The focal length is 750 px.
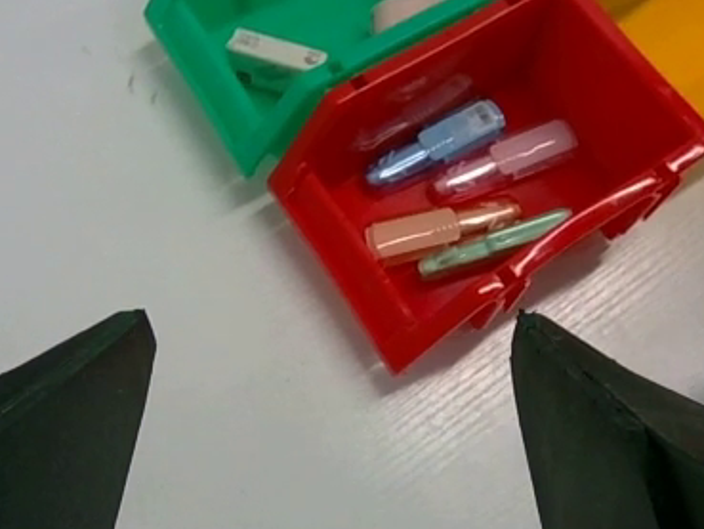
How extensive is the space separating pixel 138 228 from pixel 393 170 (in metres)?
0.141

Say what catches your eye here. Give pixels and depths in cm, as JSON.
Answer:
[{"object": "red bin", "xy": [409, 323], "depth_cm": 34.1}, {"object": "green bin", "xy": [201, 16], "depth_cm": 42.7}]

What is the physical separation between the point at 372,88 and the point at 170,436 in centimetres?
19.2

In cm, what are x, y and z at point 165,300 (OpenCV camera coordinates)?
(-9.7, 1.8, 38.8)

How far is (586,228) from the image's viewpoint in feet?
1.071

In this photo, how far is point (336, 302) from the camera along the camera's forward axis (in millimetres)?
390

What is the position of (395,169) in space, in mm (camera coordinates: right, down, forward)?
(24, -51, 400)

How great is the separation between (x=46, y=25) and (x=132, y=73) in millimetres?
65

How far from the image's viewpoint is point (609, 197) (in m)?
0.328

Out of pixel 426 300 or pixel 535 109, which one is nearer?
pixel 426 300

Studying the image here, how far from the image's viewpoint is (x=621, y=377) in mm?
105

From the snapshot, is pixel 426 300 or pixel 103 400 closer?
pixel 103 400

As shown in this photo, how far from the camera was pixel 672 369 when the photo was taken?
15.03 inches

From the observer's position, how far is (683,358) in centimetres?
38.4

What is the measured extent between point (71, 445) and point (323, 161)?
11.05 inches

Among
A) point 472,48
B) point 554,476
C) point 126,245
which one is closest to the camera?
point 554,476

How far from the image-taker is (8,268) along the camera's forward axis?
1.285 ft

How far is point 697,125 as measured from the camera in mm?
336
